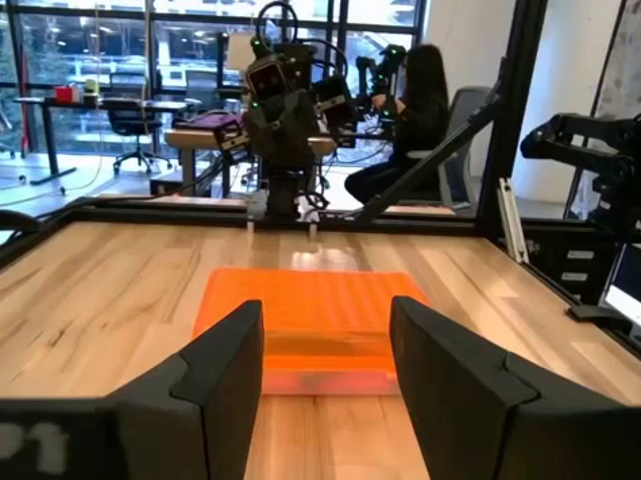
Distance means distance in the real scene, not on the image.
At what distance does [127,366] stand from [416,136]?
85.44 inches

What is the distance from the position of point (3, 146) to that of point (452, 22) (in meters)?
4.460

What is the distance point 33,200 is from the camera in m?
3.250

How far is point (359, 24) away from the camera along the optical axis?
405.3 cm

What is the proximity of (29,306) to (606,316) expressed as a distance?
0.651 meters

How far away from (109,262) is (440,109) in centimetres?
208.7

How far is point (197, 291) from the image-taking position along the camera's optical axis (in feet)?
1.701

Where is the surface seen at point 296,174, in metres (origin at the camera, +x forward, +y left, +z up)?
(0.732, 0.042, 0.109)

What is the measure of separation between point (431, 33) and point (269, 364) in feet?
13.926

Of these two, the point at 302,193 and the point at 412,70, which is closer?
the point at 302,193

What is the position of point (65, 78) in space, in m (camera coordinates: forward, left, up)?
(4.014, 2.443, 1.545)

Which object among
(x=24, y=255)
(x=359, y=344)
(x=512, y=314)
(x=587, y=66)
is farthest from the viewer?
(x=587, y=66)

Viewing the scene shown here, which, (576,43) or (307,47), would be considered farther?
(576,43)

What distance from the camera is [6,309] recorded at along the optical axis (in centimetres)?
44.3

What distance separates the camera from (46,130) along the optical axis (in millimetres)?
3877

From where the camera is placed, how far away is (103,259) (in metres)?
0.583

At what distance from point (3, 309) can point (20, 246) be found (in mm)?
170

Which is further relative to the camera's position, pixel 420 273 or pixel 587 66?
pixel 587 66

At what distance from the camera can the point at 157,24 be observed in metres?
3.929

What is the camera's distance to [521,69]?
708 mm

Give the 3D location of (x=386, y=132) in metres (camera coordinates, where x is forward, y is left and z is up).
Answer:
(2.366, -0.349, 0.572)

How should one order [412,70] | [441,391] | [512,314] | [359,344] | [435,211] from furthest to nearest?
1. [412,70]
2. [435,211]
3. [512,314]
4. [359,344]
5. [441,391]

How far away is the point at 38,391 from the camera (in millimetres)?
330
